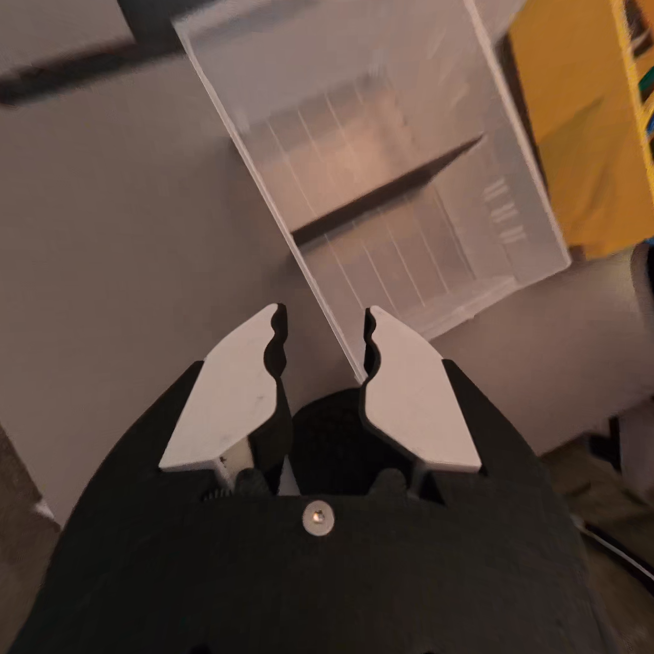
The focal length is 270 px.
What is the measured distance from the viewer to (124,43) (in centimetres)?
26.4

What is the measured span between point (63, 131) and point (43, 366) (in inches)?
8.97

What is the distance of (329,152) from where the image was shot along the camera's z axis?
302mm

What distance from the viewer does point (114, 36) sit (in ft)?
0.863

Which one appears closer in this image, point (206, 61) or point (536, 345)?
point (206, 61)

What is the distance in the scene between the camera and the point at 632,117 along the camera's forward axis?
0.800 ft

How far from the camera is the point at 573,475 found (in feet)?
1.358

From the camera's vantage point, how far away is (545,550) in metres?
0.049

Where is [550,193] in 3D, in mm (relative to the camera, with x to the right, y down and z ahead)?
(279, -166, 342)

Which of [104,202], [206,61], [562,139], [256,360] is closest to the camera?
[256,360]

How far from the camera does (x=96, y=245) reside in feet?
0.897

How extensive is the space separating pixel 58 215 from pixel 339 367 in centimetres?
32.0

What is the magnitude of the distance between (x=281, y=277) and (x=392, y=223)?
143 mm

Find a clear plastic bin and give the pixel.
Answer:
(389, 177)

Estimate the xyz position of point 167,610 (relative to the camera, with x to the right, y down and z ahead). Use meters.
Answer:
(-0.023, 0.041, 0.040)

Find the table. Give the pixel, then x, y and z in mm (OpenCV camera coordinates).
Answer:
(106, 247), at (-221, -79, 275)

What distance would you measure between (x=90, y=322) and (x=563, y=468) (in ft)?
2.182

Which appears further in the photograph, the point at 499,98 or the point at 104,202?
the point at 104,202

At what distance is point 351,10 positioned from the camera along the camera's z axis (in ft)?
0.759
